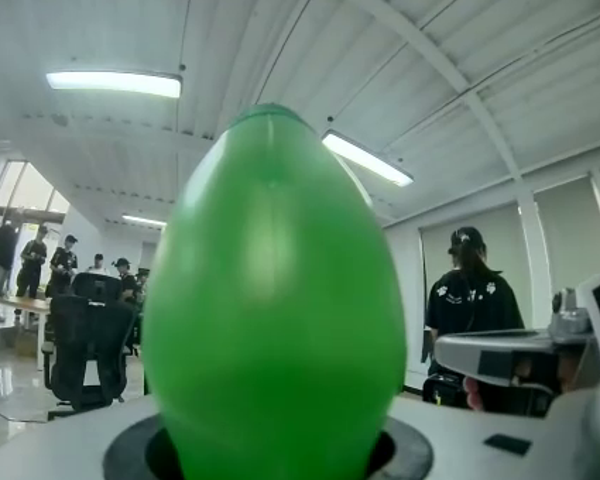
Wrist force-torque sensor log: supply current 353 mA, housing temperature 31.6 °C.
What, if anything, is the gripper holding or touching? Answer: It is not clear from this view whether the gripper is holding or touching anything.
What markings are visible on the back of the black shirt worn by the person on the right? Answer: The back of the shirt has white markings, some of which resemble paw prints.
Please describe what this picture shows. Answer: A large, smooth green object with a rounded, tapering shape fills the centre of the view in a bright indoor room, with several people in dark clothing, a black office chair and ceiling lights in the background.
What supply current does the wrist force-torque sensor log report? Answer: The reported supply current is 353 mA.
What's the depth of point 208,81 in this frame (metres)? Roughly is fine. Answer in a sentence. Answer: It's 1.6 m away.
